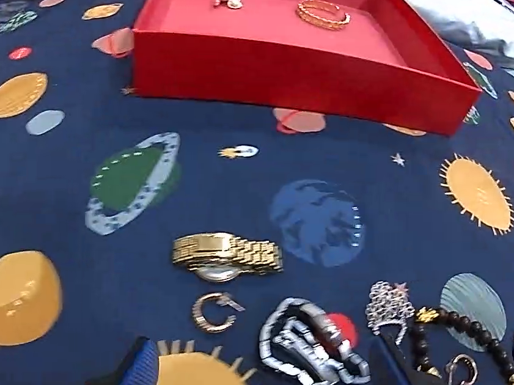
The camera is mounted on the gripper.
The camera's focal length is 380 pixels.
### What would you say the width of the gold watch at 227,256 is (millimeters)? A rough figure will do.
Looks like 21 mm.

### Length of the straight line joining the gold watch at 227,256 and the red tray at 298,87 (millimeters)? A rough figure will do.
Estimated: 128 mm.

### Give the depth of the gold watch at 227,256 relative to the camera. Report lengths in millimeters. A rough figure will do.
About 162 mm.

### Estimate the actual length of the gold watch at 227,256. Report lengths in millimeters. A rough figure will do.
It's 50 mm long.

### how far the crystal brooch at 390,307 from the silver watch at 313,350
Report lengths in millimeters. A rough figure will do.
The distance is about 51 mm.

### Which lies at a shorter distance from the camera: the red tray or the silver watch at 313,350?
The silver watch.

